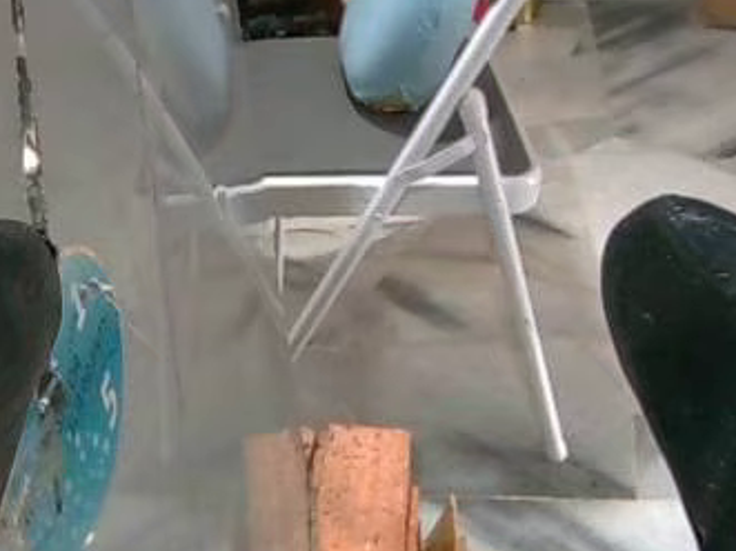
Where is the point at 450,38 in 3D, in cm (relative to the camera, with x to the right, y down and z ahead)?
(7.7, -22.8, 86.7)

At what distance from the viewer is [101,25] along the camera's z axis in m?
0.26

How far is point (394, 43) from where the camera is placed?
0.91m

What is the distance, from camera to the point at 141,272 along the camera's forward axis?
0.916 ft

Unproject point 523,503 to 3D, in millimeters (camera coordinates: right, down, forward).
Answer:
(170, 254, 1047)

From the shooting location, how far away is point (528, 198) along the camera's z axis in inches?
35.91

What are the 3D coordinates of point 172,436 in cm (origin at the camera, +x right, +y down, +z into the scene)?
(-6.7, 5.4, 30.3)

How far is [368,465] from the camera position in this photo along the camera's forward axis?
0.86 m

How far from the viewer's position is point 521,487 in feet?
3.49

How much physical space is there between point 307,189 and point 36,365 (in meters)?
0.78

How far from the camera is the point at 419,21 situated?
0.88 metres

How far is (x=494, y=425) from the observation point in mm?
1136

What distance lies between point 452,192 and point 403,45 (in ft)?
0.52

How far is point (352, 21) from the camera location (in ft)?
3.22
